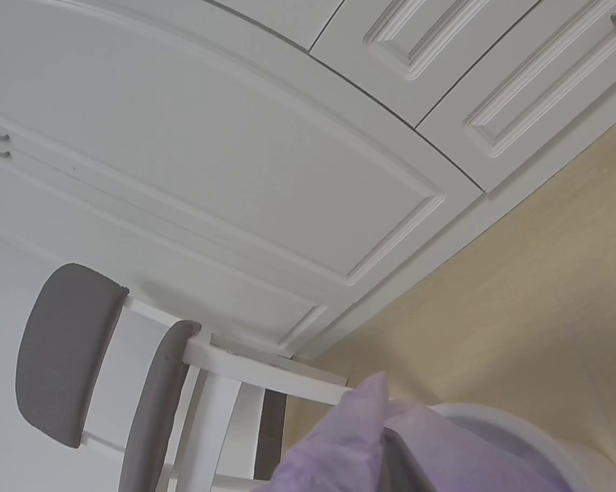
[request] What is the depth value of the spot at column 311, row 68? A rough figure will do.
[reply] around 14in
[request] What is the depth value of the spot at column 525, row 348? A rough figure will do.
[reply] around 12in
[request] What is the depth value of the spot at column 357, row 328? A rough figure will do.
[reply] around 31in
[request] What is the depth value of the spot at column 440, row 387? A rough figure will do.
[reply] around 17in
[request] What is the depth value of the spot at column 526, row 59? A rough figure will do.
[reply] around 11in
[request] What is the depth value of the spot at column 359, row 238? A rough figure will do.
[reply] around 22in
